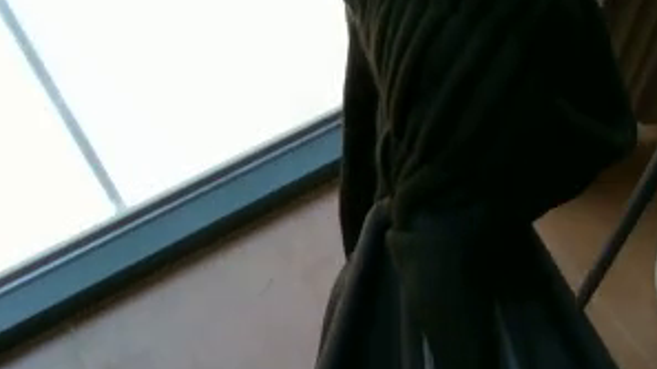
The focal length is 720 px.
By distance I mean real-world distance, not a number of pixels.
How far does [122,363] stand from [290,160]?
1.635 feet

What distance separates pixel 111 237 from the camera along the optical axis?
1.394 m

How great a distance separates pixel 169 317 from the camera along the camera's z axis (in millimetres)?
1332

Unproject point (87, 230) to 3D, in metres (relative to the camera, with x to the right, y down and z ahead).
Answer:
(-0.448, 0.090, 1.390)

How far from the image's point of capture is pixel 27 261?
136.7 centimetres

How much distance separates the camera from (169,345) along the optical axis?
1300mm

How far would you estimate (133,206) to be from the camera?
1.413m

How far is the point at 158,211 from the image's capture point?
4.649ft

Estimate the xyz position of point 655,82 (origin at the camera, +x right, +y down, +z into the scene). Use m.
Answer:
(0.538, -0.168, 1.151)

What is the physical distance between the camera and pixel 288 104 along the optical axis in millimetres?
1451

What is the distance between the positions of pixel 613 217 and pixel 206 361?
0.815 meters

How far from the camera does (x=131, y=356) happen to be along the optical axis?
1.295 m

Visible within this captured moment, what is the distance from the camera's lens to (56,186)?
132.1 centimetres

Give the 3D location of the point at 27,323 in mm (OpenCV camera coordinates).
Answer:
(-533, 251, 1313)
